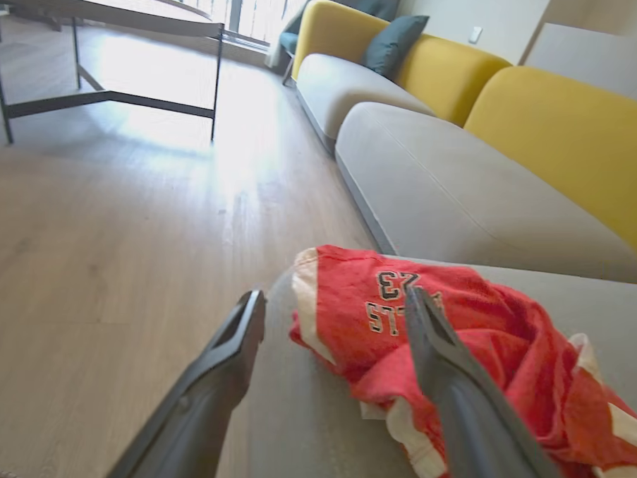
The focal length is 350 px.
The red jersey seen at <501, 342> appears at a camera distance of 0.227 m.
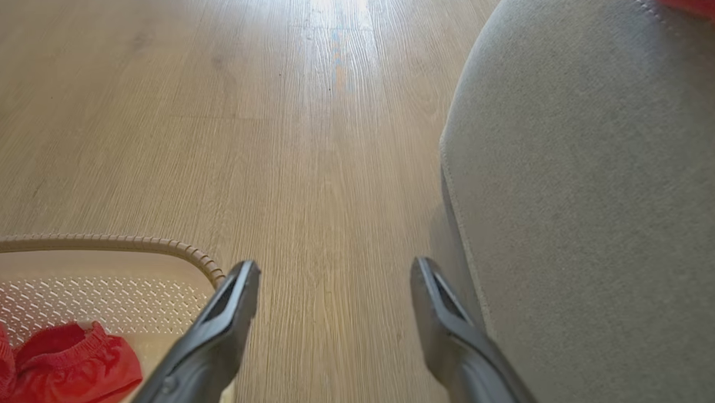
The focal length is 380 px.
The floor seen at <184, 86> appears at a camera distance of 0.638 m.
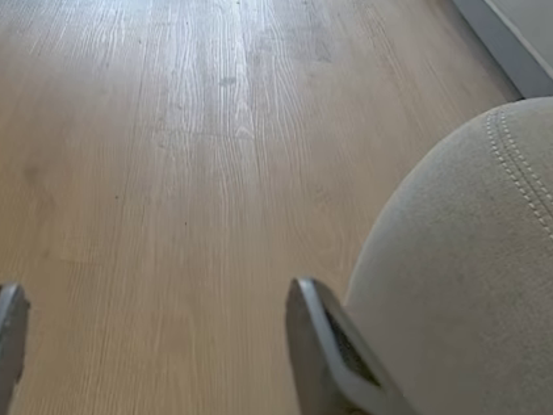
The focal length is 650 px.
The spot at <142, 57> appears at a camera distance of 1.099 m.
